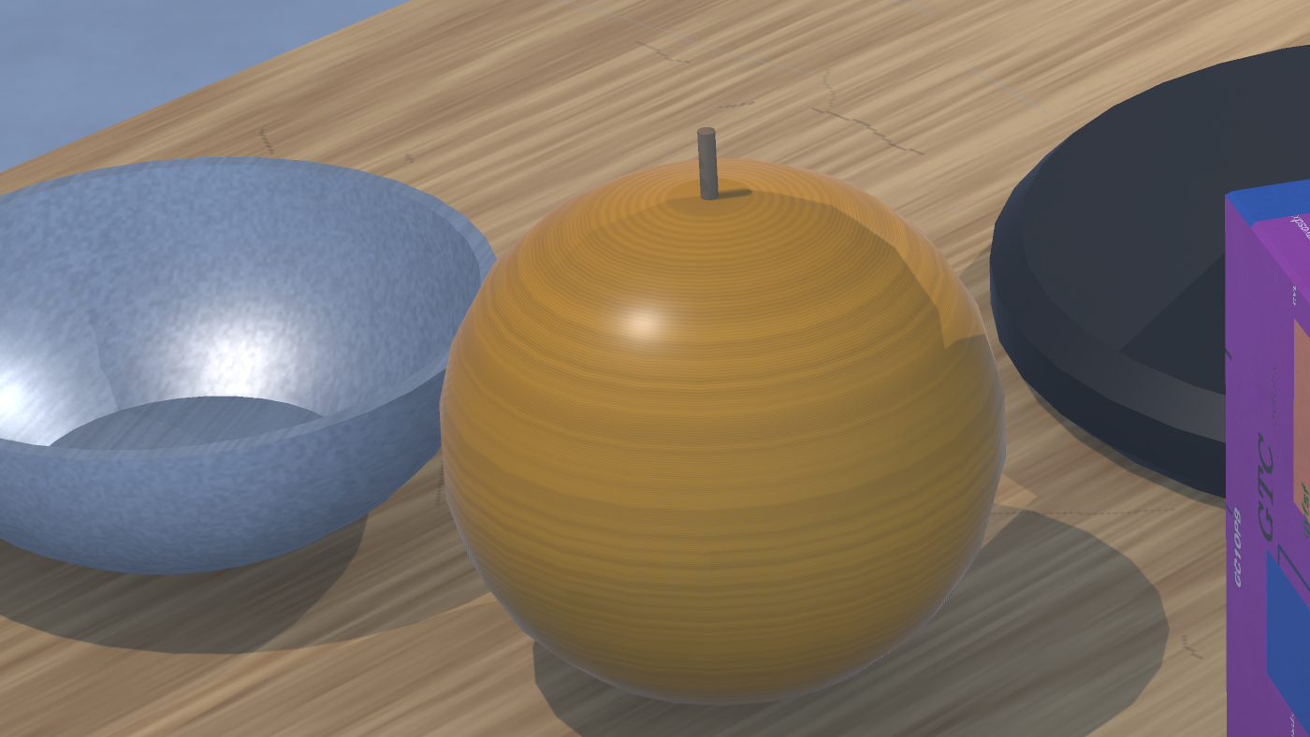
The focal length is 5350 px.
Input: From the camera, how far is the bowl at <219, 354>? Answer in cm. Round it.
Output: 86
Input: How far away from the viewer does the spot at pixel <817, 509> sit? Answer in cm. Round it.
Output: 73
Input: How far from the spot at pixel <708, 158> is the spot at pixel <817, 509>? Answer in cm. Round it.
Output: 5
Input: Range to the spot at pixel <137, 728>? Answer in cm. Round it.
Output: 78
Input: 30 cm: is the spot at pixel <610, 514> farther than that from the camera?
Output: Yes
Input: Does the spot at pixel <708, 158> lie farther from the camera than the spot at pixel <415, 70>?
Output: No
Input: How far from the camera would you say the spot at pixel <577, 184> is? Answer in cm. Round it.
Output: 93
Input: What's the depth of the spot at pixel <1213, 461> in this frame? Answer in cm. Round it.
Output: 81
